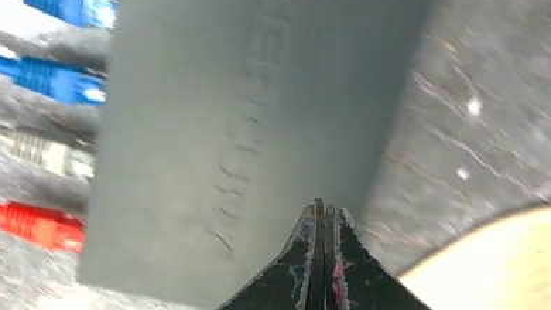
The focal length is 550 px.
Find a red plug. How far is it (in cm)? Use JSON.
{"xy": [48, 228], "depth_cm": 21.1}
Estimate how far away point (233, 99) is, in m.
0.190
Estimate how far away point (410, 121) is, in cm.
22.1
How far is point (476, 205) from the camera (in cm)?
23.6
